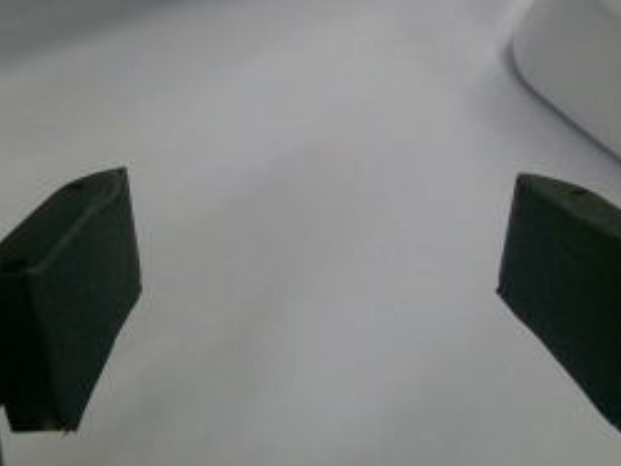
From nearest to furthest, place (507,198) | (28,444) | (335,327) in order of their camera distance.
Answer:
1. (28,444)
2. (335,327)
3. (507,198)

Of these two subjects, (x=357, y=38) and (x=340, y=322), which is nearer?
(x=340, y=322)

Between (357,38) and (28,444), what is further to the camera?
(357,38)

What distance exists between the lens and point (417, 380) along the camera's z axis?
17.8cm

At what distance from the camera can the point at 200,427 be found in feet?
0.50

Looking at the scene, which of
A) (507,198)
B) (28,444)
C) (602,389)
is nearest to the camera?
(602,389)

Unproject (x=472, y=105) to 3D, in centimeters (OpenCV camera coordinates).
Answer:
(7.0, -5.6, 23.7)

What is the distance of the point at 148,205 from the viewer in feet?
0.57

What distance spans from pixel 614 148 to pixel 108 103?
8.53 inches

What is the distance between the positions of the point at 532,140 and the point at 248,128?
0.416 ft

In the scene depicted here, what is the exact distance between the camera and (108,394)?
0.15m

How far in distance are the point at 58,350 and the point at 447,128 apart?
18.8cm

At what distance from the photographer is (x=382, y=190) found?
0.20 m

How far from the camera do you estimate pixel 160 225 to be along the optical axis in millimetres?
172

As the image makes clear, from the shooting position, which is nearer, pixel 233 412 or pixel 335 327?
pixel 233 412

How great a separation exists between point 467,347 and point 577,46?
0.443ft

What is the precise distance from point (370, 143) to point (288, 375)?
0.10 m

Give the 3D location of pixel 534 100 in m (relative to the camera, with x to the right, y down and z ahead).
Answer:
(0.103, -0.061, 0.251)

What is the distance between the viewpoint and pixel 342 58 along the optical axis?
22.5 cm

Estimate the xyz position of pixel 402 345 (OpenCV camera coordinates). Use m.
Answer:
(0.030, 0.037, 0.181)

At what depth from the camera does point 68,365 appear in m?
0.08

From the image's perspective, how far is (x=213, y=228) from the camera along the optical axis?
0.18m

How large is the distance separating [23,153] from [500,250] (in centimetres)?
17.2
